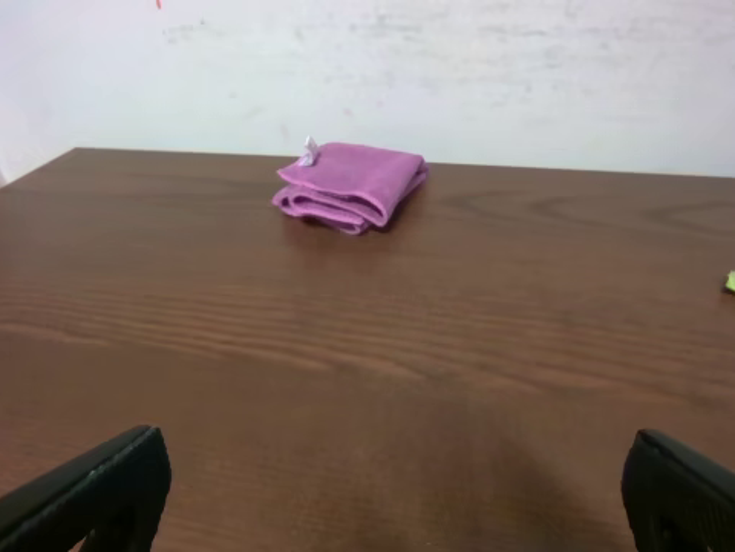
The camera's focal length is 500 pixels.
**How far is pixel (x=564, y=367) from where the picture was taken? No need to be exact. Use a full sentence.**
In this image, the depth of pixel (x=564, y=367) is roughly 0.32 meters.

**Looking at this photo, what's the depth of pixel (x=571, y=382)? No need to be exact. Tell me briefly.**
The picture puts pixel (x=571, y=382) at a depth of 0.31 meters.

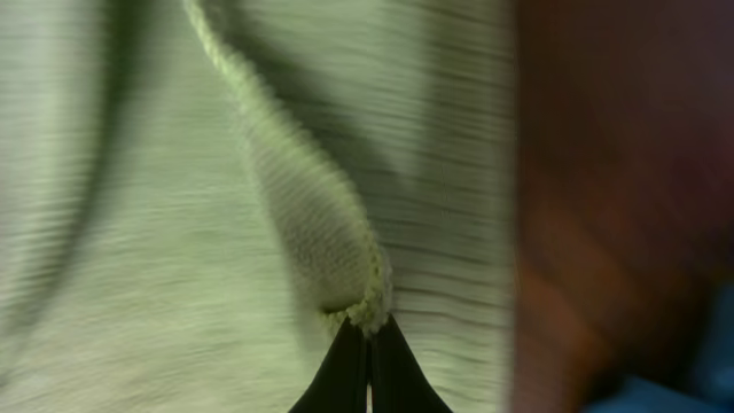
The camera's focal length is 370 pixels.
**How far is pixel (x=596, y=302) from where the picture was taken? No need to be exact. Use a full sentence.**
In this image, the depth of pixel (x=596, y=302) is roughly 0.17 meters.

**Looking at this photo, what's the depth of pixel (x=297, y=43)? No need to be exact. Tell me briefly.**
The picture puts pixel (x=297, y=43) at a depth of 0.10 meters.

